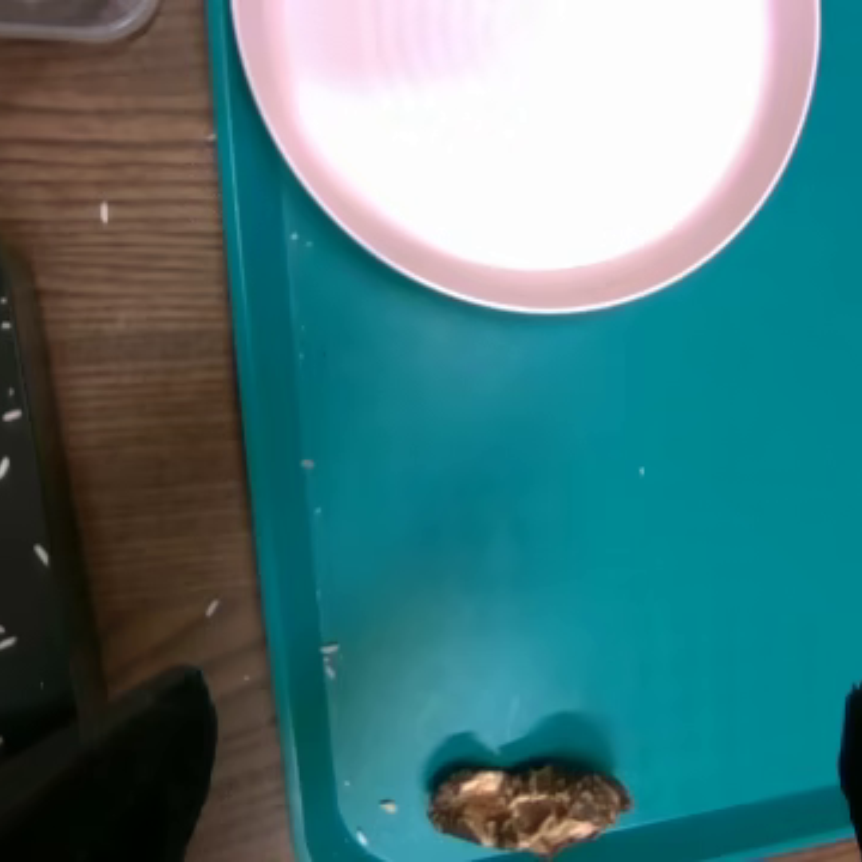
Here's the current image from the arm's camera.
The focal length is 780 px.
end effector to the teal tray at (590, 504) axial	174 millimetres.
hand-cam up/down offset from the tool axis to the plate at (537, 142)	Up by 45 millimetres.
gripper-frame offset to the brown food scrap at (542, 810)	Right by 4 millimetres; down by 169 millimetres; forward by 117 millimetres.
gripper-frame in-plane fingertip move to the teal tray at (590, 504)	Right by 22 millimetres; down by 77 millimetres.
